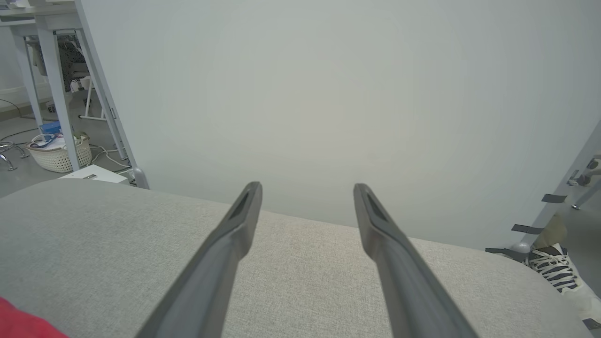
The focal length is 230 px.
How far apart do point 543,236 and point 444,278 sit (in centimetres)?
51.4

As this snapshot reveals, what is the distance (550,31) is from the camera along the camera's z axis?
1.158 ft

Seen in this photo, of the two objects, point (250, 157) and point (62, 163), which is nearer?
point (250, 157)

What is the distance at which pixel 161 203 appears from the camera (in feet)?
1.48

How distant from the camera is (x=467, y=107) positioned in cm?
44.3

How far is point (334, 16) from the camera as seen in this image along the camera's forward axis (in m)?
0.43

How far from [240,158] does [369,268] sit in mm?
457

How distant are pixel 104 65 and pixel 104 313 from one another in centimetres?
68.7

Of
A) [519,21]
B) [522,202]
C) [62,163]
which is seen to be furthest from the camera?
[62,163]

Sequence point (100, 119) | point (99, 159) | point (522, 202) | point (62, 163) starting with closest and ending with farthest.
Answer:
point (522, 202) → point (62, 163) → point (99, 159) → point (100, 119)

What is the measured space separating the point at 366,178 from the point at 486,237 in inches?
13.17

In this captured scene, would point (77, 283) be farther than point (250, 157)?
No

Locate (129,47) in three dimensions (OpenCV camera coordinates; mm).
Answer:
(-447, -315, 588)

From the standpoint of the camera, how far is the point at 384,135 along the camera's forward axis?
1.689 feet

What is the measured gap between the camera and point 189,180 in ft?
2.51

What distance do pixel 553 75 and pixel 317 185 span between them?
51.3cm

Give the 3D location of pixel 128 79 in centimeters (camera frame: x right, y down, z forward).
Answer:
(-48.7, -25.0, 64.0)

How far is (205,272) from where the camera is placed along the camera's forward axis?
0.07m

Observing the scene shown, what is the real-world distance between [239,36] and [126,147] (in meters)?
0.59

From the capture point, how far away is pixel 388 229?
0.259ft

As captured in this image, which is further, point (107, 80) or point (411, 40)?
point (107, 80)

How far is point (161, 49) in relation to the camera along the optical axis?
567 millimetres

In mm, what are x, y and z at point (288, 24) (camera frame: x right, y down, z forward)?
(-23, -289, 462)
